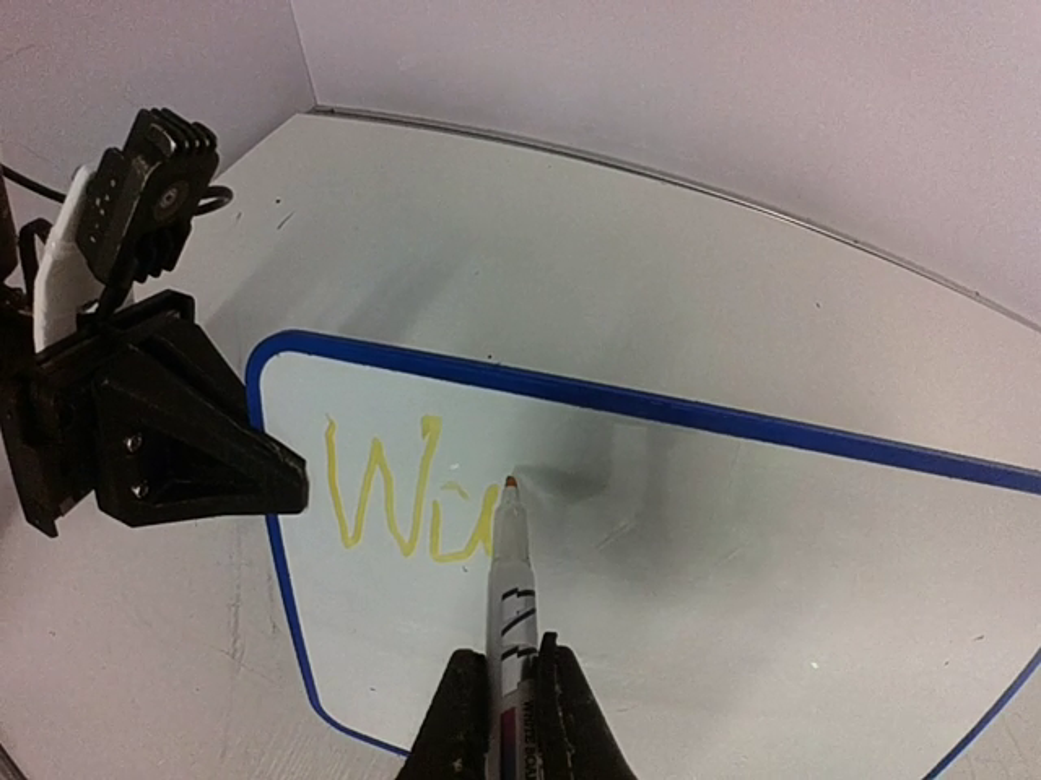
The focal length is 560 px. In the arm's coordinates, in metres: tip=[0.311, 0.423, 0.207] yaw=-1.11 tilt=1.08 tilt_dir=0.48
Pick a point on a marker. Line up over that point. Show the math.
Marker: at (514, 759)
Where the gripper would land: (536, 714)
Gap right in the image ≈ 0.000 m
Gap up in the image ≈ -0.017 m
Image right, in the arm's axes = (cos(yaw), sin(yaw)) = (cos(-1.11), sin(-1.11)) = (0.445, -0.896)
Image up, in the arm's axes = (-sin(yaw), cos(yaw)) = (0.896, 0.445)
Move = gap right × image right + gap up × image up = 0.000 × (0.445, -0.896) + (-0.017) × (0.896, 0.445) = (-0.015, -0.008) m
Target = tip + move = (0.311, 0.423) + (-0.015, -0.008) = (0.296, 0.415) m
Length of the move = √((-0.015)² + (-0.008)²) = 0.017 m
Lined up before moving (within 0.02 m)? 0.017 < 0.02, so yes
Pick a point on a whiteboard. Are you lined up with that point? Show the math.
Whiteboard: at (739, 585)
Where the gripper would land: (536, 714)
Gap right in the image ≈ 0.063 m
Gap up in the image ≈ 0.027 m
Image right, in the arm's axes = (cos(yaw), sin(yaw)) = (cos(-1.11), sin(-1.11)) = (0.445, -0.896)
Image up, in the arm's axes = (-sin(yaw), cos(yaw)) = (0.896, 0.445)
Move = gap right × image right + gap up × image up = 0.063 × (0.445, -0.896) + 0.027 × (0.896, 0.445) = (0.052, -0.044) m
Target = tip + move = (0.311, 0.423) + (0.052, -0.044) = (0.363, 0.379) m
Length of the move = √(0.052² + (-0.044)²) = 0.068 m
Lined up (within 0.02 m)? 0.068 ≥ 0.02, so no
